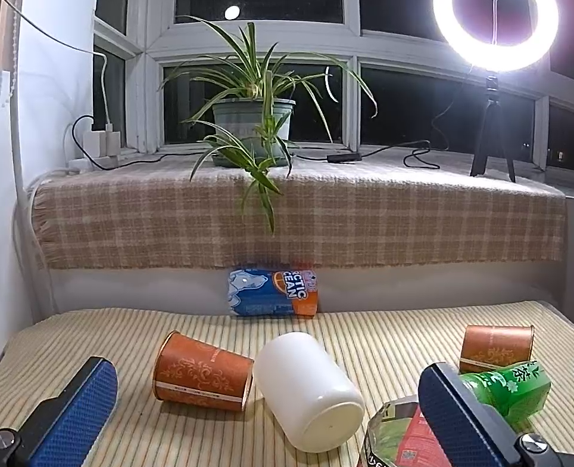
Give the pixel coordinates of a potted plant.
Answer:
[254,120]

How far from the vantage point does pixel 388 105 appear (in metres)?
1.249

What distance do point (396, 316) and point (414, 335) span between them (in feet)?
0.171

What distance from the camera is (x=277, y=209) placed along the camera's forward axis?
0.513 metres

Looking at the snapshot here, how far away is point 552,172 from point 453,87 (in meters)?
0.622

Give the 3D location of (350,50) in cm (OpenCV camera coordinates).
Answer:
(22.5, -63.3, 115.0)

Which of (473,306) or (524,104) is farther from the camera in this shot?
(524,104)

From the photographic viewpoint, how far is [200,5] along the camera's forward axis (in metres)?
1.081

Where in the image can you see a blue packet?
(272, 293)

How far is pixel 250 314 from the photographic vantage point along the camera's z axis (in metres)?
0.497

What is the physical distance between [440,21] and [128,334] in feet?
2.597

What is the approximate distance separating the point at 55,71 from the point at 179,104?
688mm

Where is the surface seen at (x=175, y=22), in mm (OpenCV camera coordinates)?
(-366, -731, 1075)

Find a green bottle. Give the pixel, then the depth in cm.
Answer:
[507, 389], 26.8 cm

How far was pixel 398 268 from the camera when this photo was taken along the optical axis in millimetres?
553

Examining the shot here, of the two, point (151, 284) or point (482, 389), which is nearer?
point (482, 389)

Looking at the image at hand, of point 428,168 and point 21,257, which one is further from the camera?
point 428,168

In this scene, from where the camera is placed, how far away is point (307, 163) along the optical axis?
2.161ft

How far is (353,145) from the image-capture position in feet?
4.092

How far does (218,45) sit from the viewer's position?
110.3 cm

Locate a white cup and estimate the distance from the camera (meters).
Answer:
[309, 399], 0.261 meters
